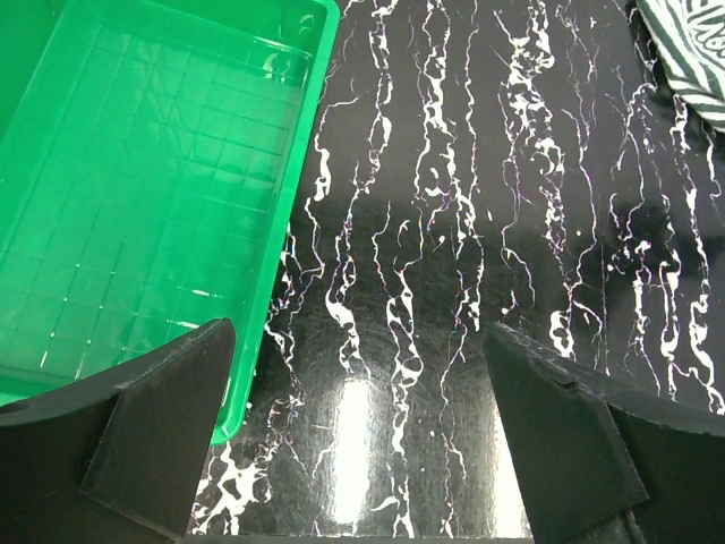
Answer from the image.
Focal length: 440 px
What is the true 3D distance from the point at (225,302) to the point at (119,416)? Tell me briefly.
Around 28.8 centimetres, point to point.
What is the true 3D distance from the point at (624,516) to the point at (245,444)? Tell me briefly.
Around 31.5 centimetres, point to point.
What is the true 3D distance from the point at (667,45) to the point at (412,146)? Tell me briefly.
Around 36.6 centimetres, point to point.
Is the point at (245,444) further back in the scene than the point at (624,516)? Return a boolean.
True
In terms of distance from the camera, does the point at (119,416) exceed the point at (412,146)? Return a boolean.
False
